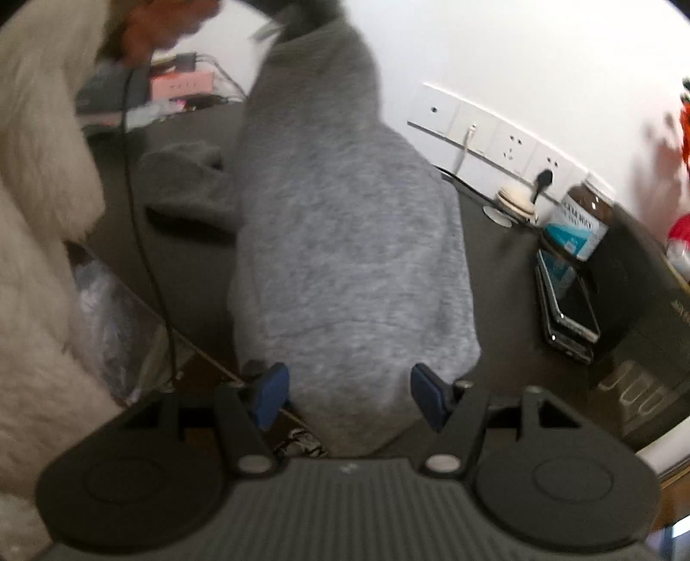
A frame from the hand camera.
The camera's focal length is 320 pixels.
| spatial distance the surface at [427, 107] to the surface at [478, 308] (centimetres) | 41.3 |
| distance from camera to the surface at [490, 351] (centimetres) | 26.4 |
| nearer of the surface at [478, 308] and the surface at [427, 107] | surface at [478, 308] |
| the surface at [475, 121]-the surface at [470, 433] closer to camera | surface at [470, 433] |
